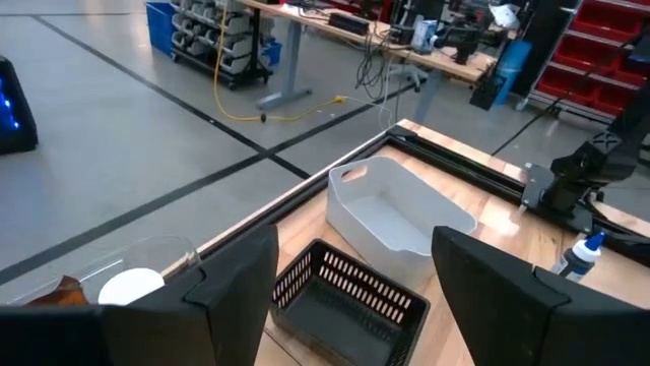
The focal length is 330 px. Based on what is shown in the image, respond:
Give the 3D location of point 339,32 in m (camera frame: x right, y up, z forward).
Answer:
(0.076, 0.971, 2.067)

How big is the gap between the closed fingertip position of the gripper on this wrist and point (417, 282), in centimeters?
36.1

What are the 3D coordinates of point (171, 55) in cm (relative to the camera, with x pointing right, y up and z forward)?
(-156.7, 130.6, 326.6)

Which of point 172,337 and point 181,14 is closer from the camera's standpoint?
point 172,337

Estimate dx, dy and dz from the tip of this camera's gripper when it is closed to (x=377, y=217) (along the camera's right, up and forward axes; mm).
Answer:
(73, -33, 441)

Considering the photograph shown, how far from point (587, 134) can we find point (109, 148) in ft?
14.735

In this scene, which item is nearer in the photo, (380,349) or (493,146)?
(380,349)

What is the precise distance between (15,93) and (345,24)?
6.035 ft

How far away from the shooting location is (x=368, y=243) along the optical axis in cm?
44.6

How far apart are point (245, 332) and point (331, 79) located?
12.258 ft

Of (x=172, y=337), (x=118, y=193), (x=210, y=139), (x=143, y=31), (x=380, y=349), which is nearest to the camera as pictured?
(x=172, y=337)

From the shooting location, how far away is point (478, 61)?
80.54 inches

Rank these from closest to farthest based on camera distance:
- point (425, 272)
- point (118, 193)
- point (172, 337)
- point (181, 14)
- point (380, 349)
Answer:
point (172, 337) → point (380, 349) → point (425, 272) → point (118, 193) → point (181, 14)

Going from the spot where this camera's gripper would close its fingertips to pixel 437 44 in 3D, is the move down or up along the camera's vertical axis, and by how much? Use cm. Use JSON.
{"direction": "up", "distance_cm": 84.1}

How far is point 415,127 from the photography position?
88.2 cm

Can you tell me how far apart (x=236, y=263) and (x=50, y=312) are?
1.68 inches

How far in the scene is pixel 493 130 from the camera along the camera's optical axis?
3240 millimetres

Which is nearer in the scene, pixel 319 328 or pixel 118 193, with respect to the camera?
pixel 319 328

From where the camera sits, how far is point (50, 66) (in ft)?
8.585

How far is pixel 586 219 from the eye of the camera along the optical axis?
0.616 metres

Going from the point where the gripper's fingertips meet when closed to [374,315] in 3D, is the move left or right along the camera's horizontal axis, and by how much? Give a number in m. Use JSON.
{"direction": "right", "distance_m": 0.046}

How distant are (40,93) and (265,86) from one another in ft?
5.499

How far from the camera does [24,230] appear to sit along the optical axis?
1387 millimetres

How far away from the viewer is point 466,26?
1890mm

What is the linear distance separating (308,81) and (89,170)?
7.380 ft

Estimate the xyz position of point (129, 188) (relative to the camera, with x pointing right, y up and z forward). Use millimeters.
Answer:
(-1033, -14, 1701)

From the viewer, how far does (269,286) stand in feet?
0.314
